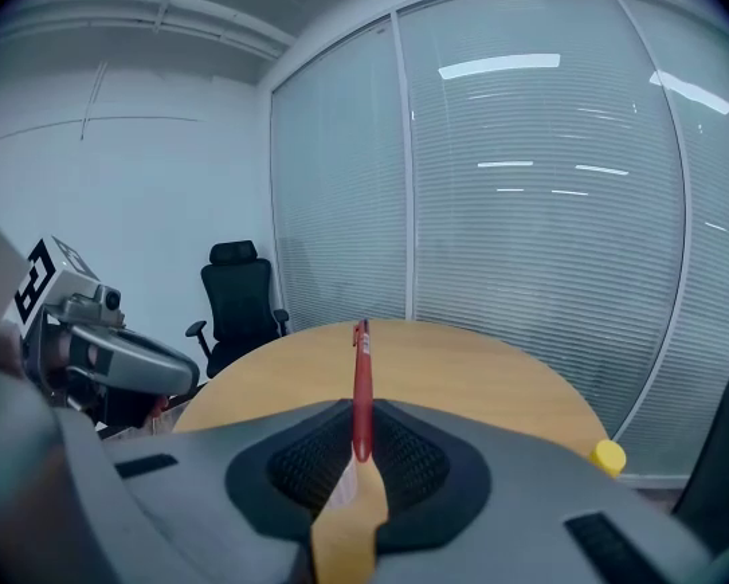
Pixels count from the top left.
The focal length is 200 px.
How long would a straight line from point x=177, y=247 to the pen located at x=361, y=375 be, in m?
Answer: 1.657 m
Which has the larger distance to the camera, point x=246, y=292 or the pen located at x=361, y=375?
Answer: Point x=246, y=292
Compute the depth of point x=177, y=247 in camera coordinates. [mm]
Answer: 1093 mm
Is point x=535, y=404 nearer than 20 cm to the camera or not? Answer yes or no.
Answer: No
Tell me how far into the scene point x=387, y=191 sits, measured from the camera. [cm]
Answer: 86.4 cm
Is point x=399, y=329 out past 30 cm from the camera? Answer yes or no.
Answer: Yes
